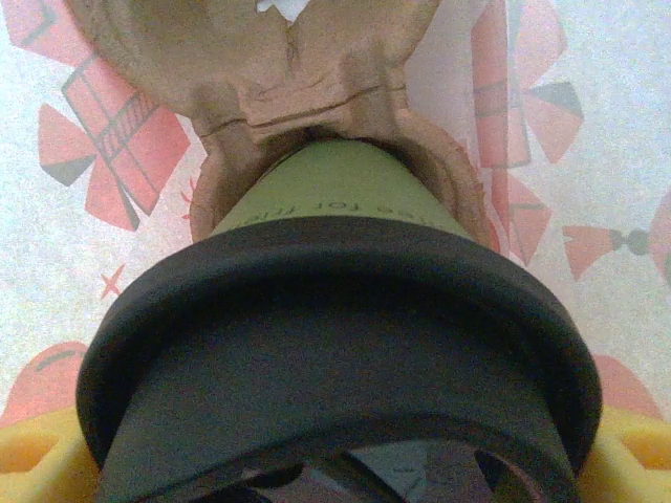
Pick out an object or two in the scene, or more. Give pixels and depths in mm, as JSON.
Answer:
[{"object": "brown cardboard carrier", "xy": [304, 84], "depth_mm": 134}, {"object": "black lid", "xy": [336, 314], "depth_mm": 54}, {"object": "coffee cup", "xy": [336, 199], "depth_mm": 73}]

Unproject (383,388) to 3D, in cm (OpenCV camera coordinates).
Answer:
(0.5, 1.5, 4.7)

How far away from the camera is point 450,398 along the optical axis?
1.92 inches

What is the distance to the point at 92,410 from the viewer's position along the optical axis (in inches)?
2.60

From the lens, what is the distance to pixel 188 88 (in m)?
0.136

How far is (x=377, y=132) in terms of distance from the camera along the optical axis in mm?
139

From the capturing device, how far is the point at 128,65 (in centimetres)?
13.4

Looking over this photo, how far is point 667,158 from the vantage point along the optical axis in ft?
0.545

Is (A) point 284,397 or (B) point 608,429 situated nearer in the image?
(A) point 284,397

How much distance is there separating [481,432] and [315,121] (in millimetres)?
110

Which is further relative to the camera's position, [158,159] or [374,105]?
[158,159]

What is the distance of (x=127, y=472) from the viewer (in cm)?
5.2

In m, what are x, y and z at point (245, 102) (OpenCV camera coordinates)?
(-0.030, -0.051, 0.135)

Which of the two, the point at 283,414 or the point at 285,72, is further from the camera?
the point at 285,72

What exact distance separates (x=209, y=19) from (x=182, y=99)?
29 mm

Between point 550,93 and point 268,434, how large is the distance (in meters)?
0.169

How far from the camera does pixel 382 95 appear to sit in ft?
0.434

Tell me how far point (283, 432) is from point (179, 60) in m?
0.132
